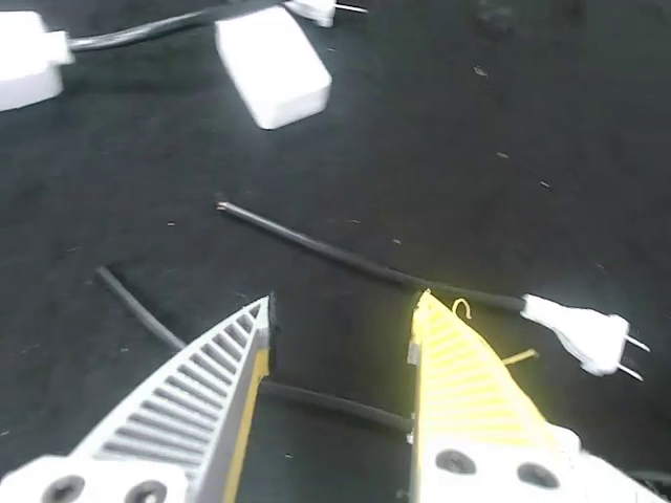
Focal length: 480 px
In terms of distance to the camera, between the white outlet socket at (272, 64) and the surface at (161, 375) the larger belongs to the white outlet socket at (272, 64).
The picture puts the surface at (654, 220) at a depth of 8.7 in.
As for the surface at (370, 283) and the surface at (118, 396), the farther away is the surface at (370, 283).
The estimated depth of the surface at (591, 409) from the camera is 7.4 in.
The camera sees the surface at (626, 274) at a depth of 8.3 in.
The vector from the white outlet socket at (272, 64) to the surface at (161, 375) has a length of 5.7 in.
